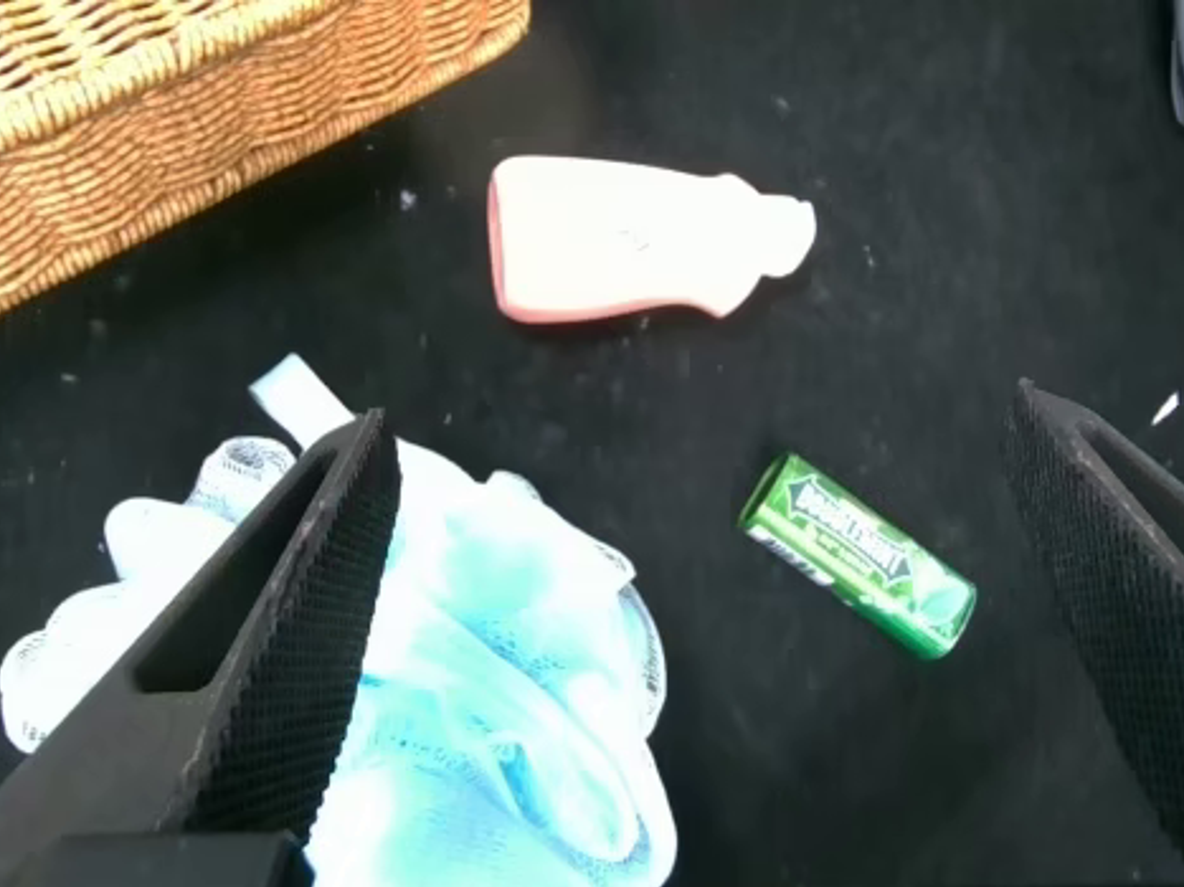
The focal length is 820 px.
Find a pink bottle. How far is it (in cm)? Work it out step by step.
Pixel: (624, 239)
Opposite edges: (651, 168), (651, 305)
Apparent span = 305 - 168 = 137 px
Actual span ≈ 4.6 cm
Distance = focal length · actual span / apparent span = 820 · 4.6 / 137 = 27.5 cm
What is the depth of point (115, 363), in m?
0.239
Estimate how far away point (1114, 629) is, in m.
0.094
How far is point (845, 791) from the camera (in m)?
0.261
